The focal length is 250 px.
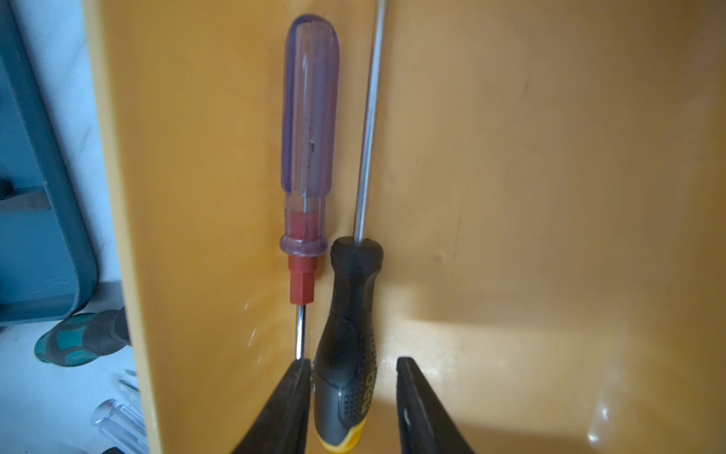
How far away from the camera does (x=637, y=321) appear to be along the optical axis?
0.290 ft

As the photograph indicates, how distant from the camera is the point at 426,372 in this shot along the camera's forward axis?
0.374 ft

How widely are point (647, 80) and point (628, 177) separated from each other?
2.7cm

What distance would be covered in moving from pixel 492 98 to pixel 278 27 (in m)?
0.083

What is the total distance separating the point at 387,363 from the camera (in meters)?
0.118

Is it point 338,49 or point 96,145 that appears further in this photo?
point 96,145

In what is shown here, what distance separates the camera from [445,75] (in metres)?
0.091

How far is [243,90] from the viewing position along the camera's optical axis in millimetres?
89

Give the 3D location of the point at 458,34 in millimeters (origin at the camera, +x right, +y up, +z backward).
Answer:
(37, 62, -88)

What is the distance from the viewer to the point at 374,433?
12.7cm

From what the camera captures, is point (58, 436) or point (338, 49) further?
point (58, 436)

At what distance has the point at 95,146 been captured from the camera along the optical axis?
0.153 meters

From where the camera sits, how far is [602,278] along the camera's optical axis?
3.52 inches

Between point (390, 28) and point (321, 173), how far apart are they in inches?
2.21

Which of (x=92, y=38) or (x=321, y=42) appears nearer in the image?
(x=92, y=38)

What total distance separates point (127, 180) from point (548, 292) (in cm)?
13.7

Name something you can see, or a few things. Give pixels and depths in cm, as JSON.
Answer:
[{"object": "black-and-yellow screwdriver", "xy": [354, 315], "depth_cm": 9.7}, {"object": "purple-handled screwdriver", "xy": [310, 117], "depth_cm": 9.3}]

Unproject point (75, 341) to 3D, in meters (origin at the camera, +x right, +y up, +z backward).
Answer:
(-0.166, -0.064, -0.151)
